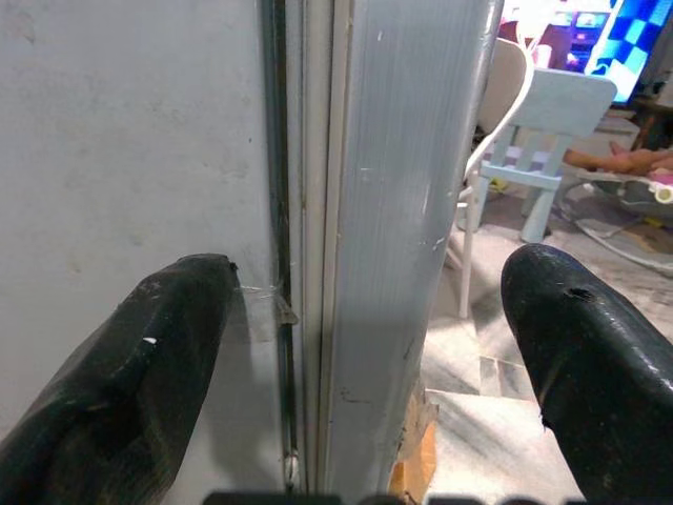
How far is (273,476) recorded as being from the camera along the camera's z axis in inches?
6.57

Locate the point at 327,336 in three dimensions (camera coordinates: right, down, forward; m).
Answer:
(-0.004, 0.024, 0.123)

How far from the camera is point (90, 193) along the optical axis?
100mm

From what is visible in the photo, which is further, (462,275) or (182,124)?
(462,275)

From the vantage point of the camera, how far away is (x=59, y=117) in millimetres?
91

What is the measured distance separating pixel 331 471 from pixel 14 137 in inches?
5.96

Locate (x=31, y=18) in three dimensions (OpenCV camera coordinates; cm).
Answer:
(-5.9, -4.4, 8.0)

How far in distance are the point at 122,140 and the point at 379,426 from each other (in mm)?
120

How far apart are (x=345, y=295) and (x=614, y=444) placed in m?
0.07

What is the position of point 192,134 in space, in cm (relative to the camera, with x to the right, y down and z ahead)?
(-3.1, -2.5, 8.8)

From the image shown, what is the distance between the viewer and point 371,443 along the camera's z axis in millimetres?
157

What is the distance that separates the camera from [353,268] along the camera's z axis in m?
0.11

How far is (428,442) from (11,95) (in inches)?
37.75

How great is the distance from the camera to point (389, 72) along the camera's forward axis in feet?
0.26

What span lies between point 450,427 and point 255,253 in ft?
3.16

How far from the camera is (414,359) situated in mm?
134

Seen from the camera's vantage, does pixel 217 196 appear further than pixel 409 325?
No

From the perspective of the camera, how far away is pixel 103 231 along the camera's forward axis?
4.17 inches

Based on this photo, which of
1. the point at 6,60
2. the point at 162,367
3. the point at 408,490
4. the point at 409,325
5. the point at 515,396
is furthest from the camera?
the point at 515,396

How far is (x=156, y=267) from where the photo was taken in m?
0.11

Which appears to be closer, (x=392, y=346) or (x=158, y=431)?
(x=158, y=431)

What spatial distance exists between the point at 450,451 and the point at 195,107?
966mm

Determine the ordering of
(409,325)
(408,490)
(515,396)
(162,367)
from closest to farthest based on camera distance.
1. (162,367)
2. (409,325)
3. (408,490)
4. (515,396)
